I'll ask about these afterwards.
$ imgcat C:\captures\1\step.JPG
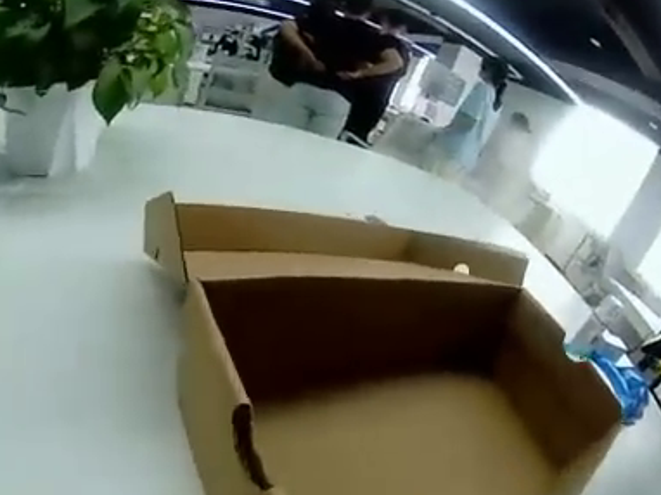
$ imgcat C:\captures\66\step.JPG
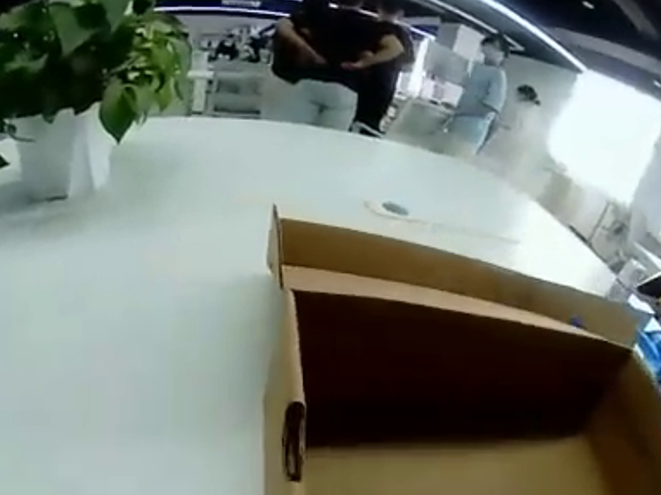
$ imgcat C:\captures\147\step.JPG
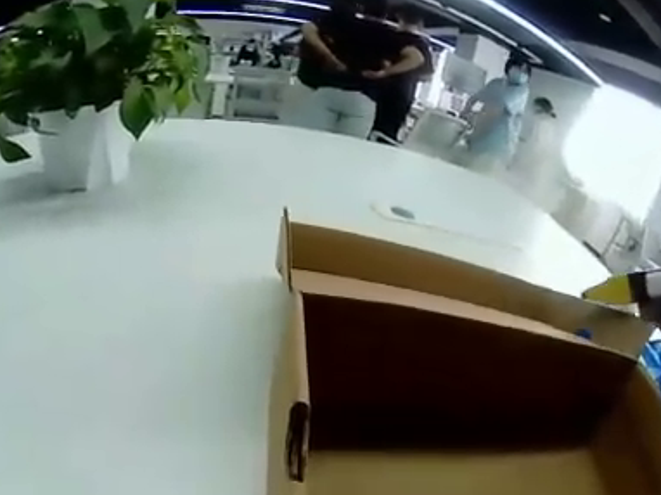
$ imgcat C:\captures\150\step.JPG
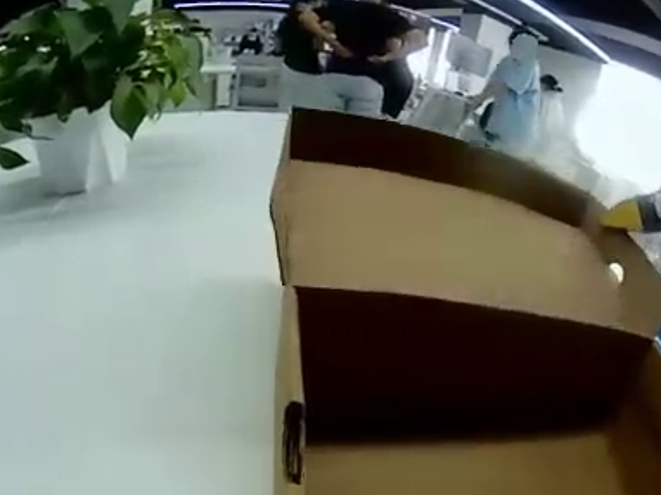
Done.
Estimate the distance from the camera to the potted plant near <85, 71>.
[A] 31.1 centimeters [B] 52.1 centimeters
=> [A]
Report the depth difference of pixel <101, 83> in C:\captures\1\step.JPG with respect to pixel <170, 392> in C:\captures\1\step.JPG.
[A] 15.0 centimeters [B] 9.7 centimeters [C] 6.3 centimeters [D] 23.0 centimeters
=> [B]
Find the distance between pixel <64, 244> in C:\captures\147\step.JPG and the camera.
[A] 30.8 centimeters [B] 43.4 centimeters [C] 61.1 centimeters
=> [A]
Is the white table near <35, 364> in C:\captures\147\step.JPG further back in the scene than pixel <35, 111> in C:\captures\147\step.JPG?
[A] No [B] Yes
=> [A]
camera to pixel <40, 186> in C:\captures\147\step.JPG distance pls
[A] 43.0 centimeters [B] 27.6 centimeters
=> [A]
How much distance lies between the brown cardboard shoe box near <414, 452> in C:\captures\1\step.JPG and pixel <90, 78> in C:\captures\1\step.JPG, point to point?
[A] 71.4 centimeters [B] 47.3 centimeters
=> [B]
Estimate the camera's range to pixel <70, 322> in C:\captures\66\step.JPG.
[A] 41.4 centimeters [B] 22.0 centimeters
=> [B]
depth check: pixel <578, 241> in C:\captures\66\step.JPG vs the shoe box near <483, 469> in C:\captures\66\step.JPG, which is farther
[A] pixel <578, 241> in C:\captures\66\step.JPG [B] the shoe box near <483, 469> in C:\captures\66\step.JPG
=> [A]
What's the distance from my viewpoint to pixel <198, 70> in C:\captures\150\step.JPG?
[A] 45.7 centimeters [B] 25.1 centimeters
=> [A]
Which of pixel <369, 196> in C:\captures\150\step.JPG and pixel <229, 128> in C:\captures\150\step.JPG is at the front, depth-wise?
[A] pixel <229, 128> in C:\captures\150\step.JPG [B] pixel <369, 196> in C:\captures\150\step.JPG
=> [B]
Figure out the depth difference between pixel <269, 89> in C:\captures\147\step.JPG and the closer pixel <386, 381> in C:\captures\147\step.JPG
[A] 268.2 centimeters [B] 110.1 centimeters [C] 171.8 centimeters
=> [A]
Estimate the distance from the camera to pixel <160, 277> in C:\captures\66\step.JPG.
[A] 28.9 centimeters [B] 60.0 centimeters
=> [A]
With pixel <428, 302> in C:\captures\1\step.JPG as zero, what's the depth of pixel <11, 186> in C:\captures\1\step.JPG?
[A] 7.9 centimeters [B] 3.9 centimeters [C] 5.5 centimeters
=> [A]
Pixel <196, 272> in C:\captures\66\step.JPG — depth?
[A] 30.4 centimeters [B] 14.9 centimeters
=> [A]
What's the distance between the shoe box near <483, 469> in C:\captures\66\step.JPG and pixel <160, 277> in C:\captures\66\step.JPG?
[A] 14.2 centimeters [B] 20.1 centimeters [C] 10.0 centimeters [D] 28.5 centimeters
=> [D]
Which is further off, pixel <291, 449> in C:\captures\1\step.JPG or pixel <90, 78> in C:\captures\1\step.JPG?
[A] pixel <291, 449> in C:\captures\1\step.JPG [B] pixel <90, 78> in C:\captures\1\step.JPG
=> [B]
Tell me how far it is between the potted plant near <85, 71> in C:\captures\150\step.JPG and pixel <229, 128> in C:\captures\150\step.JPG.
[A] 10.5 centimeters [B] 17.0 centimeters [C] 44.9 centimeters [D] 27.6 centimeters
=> [C]
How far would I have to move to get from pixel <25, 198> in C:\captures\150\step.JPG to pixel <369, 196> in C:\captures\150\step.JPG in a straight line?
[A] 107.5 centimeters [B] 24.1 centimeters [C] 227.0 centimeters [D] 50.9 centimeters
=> [D]
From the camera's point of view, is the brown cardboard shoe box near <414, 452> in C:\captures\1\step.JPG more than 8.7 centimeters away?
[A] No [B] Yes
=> [B]
